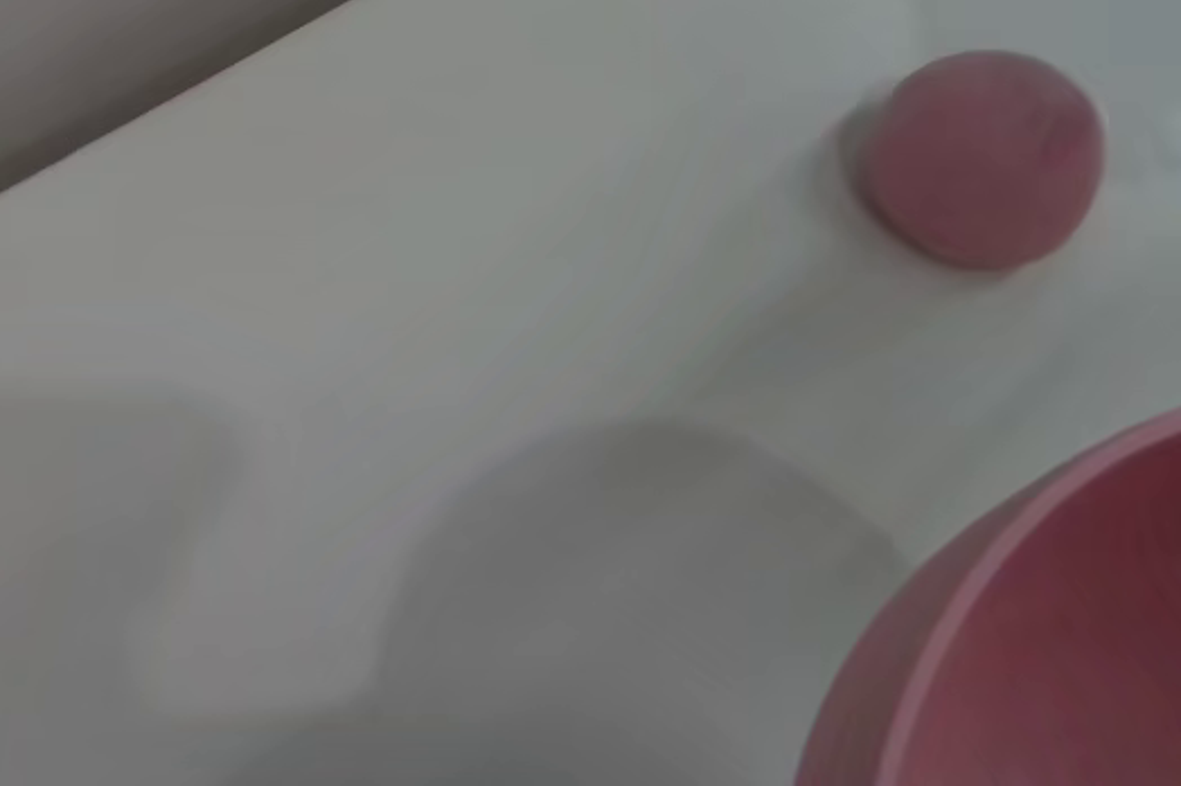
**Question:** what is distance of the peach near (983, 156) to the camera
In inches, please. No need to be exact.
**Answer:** 15 inches

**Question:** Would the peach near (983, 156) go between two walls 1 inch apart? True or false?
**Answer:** False

